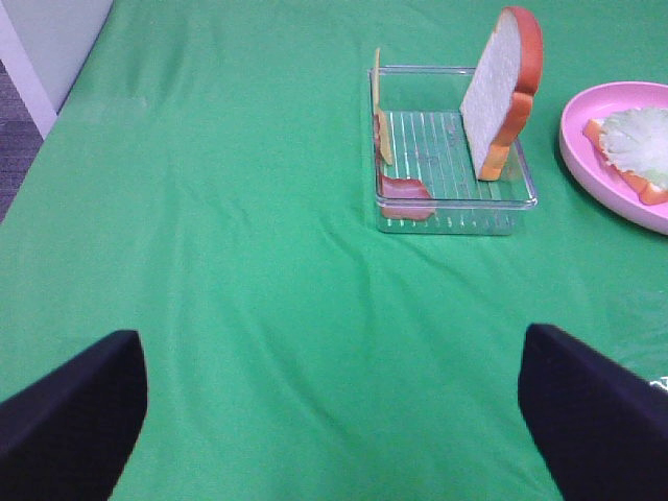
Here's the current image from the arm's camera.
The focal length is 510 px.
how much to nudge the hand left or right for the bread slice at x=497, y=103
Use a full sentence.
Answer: For the fingers to line up with the bread slice at x=497, y=103, the hand should shift 6.0 in right.
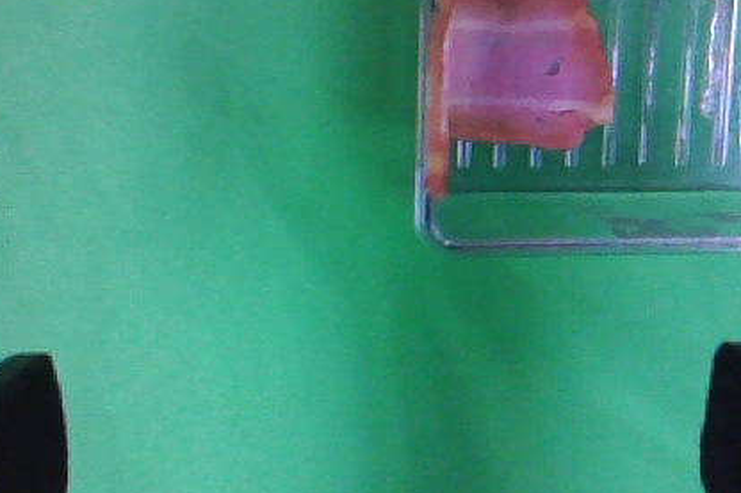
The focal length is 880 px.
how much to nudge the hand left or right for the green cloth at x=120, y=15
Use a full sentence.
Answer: For the fingers to line up with the green cloth at x=120, y=15, the hand should shift 2.9 in left.
